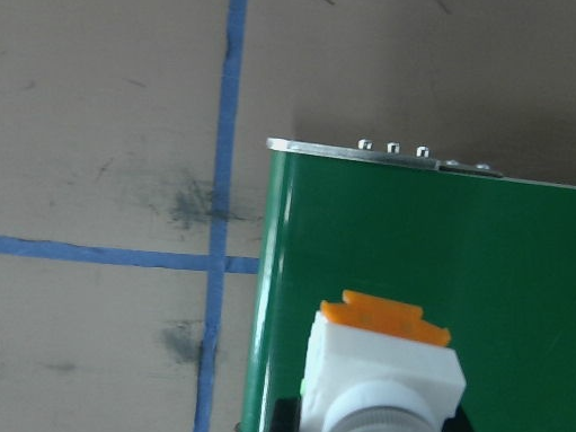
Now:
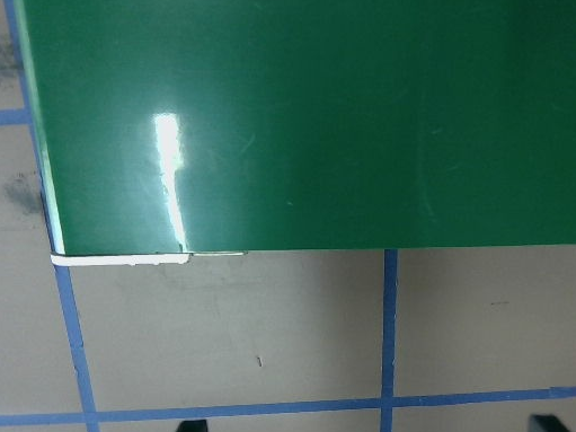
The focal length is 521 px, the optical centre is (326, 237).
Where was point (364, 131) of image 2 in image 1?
out of view
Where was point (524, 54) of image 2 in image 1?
out of view
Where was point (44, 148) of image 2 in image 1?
[264, 326]
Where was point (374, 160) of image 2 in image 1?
out of view
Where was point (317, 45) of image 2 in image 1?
[569, 257]
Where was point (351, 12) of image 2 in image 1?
out of view
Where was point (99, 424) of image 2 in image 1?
out of view
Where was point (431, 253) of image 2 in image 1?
out of view
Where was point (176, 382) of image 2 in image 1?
out of view
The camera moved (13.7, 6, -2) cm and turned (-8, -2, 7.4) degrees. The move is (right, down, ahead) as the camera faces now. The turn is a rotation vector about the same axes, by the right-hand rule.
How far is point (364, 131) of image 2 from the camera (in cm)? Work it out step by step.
Same point in image 1: out of view, so can't triangulate
Estimated depth ≈ 29.5 cm
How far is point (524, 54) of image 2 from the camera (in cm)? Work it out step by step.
Same point in image 1: out of view, so can't triangulate
Estimated depth ≈ 28.9 cm
